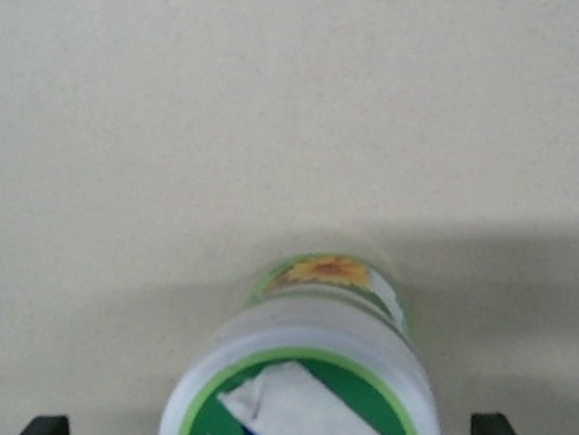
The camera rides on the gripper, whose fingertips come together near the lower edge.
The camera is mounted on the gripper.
Query: Is 6 cm more than the distance from the fingertips to the tray at [39, 137]? (Y/N)
Result: N
